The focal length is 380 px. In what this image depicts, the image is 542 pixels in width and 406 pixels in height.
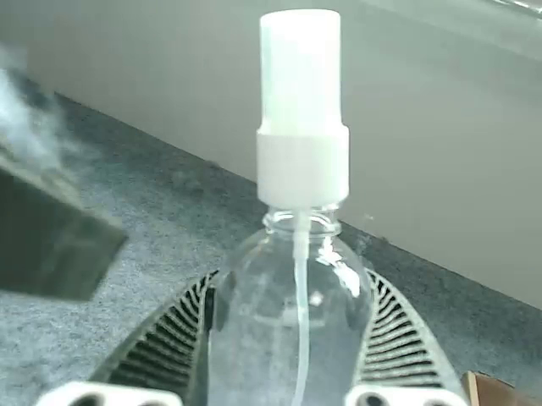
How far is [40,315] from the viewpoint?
252 mm

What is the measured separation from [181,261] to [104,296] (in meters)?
0.073

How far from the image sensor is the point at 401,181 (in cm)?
45.0

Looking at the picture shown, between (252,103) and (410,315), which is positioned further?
(252,103)

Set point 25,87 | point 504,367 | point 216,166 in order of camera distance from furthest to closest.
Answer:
point 25,87
point 216,166
point 504,367

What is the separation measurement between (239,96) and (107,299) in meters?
0.304

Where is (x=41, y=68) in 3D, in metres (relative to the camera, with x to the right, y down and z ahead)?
(-0.370, -0.210, 0.591)

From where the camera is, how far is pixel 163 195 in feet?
1.390

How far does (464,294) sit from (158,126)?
452 mm

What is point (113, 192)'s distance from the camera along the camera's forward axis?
1.313 ft

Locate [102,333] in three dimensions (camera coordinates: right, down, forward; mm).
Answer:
(-118, 86, 254)

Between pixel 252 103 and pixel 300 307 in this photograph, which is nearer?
pixel 300 307

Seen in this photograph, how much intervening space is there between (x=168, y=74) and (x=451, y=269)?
443mm

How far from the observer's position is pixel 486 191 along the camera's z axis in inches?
16.57

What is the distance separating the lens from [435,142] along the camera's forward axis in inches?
16.65

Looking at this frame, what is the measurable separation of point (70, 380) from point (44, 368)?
1.8 cm

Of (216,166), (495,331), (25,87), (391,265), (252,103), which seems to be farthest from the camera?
(25,87)

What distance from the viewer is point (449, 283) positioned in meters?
0.434

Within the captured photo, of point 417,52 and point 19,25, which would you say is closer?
point 417,52

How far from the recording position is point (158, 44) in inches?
19.93

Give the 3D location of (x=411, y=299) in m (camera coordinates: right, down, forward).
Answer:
(0.133, 0.097, 0.389)

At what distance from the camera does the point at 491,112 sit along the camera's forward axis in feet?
1.291

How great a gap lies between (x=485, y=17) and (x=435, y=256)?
0.263 m
